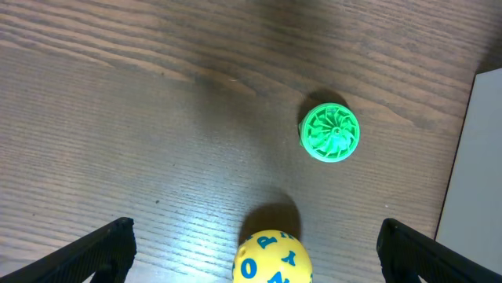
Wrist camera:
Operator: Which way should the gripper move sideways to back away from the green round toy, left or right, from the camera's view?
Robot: left
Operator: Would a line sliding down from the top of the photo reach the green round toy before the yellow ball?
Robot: yes
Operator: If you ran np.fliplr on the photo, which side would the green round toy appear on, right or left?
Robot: left
